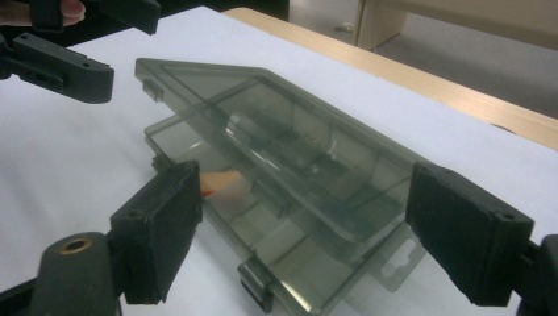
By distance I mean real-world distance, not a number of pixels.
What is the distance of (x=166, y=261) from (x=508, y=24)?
5.568 feet

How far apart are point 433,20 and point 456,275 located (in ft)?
8.809

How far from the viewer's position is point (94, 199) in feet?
0.791

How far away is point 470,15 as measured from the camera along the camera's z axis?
4.367ft

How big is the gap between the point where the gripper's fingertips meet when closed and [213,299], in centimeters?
12.3

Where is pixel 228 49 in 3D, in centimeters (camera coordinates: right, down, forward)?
(-7.7, -16.5, 43.5)

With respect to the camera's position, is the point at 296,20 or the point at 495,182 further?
the point at 296,20

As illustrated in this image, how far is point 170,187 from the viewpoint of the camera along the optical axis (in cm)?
7.6

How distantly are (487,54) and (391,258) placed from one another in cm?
224.4

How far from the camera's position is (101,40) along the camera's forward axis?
0.459m

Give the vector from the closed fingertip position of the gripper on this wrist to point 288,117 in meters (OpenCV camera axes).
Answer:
(0.001, -0.044, 0.157)

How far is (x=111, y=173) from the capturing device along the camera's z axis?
262 mm

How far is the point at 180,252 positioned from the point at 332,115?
19.7 cm

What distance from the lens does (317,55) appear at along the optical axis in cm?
41.8

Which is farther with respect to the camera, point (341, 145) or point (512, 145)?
point (512, 145)

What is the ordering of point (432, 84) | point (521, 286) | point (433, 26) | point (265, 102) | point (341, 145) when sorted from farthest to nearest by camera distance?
point (433, 26), point (432, 84), point (265, 102), point (341, 145), point (521, 286)

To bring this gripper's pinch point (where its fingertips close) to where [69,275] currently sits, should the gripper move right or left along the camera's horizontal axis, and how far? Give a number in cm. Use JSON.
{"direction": "left", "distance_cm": 4.6}

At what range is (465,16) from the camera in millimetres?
1350

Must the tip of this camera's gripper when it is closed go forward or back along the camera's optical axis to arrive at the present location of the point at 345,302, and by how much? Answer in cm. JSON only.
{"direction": "forward", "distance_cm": 7.0}

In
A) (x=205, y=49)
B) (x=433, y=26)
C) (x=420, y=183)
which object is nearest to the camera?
(x=420, y=183)

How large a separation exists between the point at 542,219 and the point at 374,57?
0.321m

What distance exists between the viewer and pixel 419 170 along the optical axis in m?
0.090

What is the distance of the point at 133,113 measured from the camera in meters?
0.324

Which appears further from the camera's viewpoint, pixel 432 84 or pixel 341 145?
pixel 432 84

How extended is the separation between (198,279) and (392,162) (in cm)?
16.6

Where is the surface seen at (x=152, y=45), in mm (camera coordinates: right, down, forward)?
(-199, -177, 447)

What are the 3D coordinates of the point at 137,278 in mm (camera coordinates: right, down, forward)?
(-31, 27, 63)
